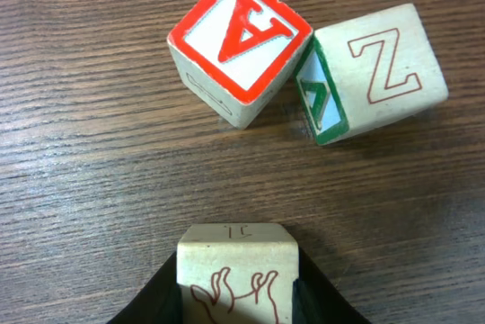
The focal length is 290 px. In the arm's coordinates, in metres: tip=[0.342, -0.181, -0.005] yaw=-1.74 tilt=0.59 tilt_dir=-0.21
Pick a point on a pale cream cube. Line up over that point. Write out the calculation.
Pale cream cube: at (238, 271)
Where the gripper would land: (239, 266)
Offset right in the picture ≈ -0.001 m
Offset up in the picture ≈ 0.004 m
Picture right, in the arm's axes = (cos(yaw), sin(yaw)) = (cos(-1.74), sin(-1.74)) = (-0.168, -0.986)
Picture up, in the arm's axes = (-sin(yaw), cos(yaw)) = (0.986, -0.168)
Move = offset right * picture right + offset up * picture up = -0.001 * (-0.168, -0.986) + 0.004 * (0.986, -0.168) = (0.004, 0.000) m
Goal = tip + move = (0.342, -0.181) + (0.004, 0.000) = (0.346, -0.181) m
Distance to move = sqrt(0.004^2 + 0.000^2) = 0.004 m
Already lined up (within 0.02 m)? 0.004 < 0.02, so yes
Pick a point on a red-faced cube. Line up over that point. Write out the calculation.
Red-faced cube: at (239, 58)
Where the gripper would land: (239, 266)
Offset right in the picture ≈ -0.001 m
Offset up in the picture ≈ 0.060 m
Picture right, in the arm's axes = (cos(yaw), sin(yaw)) = (cos(-1.74), sin(-1.74)) = (-0.168, -0.986)
Picture up, in the arm's axes = (-sin(yaw), cos(yaw)) = (0.986, -0.168)
Move = offset right * picture right + offset up * picture up = -0.001 * (-0.168, -0.986) + 0.060 * (0.986, -0.168) = (0.059, -0.009) m
Goal = tip + move = (0.342, -0.181) + (0.059, -0.009) = (0.401, -0.190) m
Distance to move = sqrt(0.059^2 + (-0.009)^2) = 0.060 m
Already lined up (within 0.02 m)? 0.060 >= 0.02, so no
